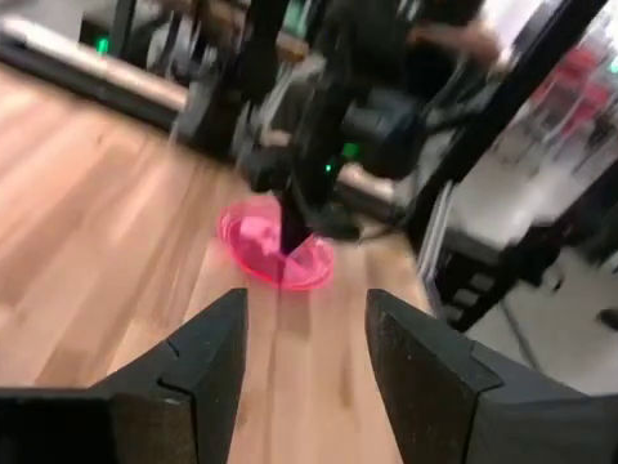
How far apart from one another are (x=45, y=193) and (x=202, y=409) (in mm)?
456

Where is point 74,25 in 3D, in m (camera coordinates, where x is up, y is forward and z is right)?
(1.479, 2.835, -1.680)

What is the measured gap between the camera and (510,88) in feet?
2.00

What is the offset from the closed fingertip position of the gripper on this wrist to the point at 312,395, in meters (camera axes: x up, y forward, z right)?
(-0.133, 0.282, 0.001)

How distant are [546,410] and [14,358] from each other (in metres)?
0.35

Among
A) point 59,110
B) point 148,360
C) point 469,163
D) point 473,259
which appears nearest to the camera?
point 148,360

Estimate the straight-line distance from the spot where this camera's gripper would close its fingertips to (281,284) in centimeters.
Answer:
38.2

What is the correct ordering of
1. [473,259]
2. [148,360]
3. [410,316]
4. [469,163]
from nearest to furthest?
[148,360] → [410,316] → [469,163] → [473,259]

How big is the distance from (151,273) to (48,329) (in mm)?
112

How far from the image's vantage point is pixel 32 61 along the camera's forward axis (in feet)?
1.92

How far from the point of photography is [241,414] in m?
0.34

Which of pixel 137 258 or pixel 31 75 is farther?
pixel 31 75

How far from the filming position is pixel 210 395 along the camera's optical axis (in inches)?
2.54

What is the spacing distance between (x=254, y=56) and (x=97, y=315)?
394 millimetres

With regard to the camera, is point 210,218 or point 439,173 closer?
point 210,218

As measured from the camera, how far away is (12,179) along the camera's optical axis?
0.42m

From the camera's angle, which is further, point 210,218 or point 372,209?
point 372,209

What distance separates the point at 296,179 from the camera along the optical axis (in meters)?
0.45

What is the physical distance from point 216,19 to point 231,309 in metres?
1.65

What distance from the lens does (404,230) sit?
0.74m

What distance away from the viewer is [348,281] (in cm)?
56.0

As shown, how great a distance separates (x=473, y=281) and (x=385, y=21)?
57.1cm

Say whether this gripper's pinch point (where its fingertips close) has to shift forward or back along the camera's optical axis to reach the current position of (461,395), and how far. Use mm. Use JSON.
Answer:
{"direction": "back", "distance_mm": 45}

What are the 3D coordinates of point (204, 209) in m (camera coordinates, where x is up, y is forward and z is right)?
(0.029, 0.534, -0.137)

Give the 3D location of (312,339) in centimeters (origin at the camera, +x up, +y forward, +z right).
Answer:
(-11.5, 44.7, 0.2)

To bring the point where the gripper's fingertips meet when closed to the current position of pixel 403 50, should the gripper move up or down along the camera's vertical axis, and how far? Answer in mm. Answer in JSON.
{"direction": "up", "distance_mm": 180}

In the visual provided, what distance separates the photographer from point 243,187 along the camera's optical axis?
0.62 meters
